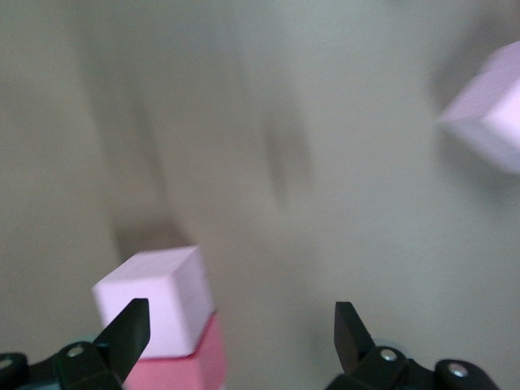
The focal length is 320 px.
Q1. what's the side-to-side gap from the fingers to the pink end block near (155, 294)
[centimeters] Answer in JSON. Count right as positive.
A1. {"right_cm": -6.3}

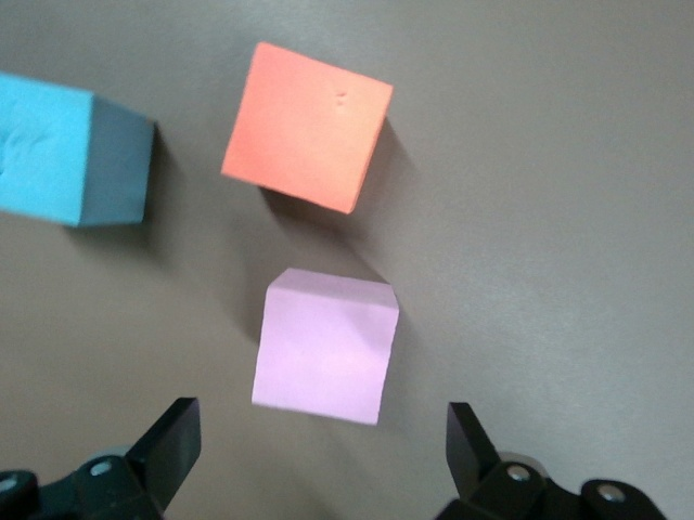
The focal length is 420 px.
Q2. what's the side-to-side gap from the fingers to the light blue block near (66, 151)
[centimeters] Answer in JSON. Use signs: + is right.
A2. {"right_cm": -12.2}

